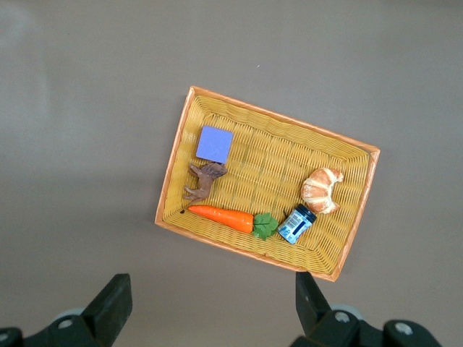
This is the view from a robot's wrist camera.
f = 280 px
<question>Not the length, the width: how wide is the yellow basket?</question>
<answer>38.8 cm</answer>
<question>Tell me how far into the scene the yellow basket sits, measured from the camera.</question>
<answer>53.9 cm</answer>
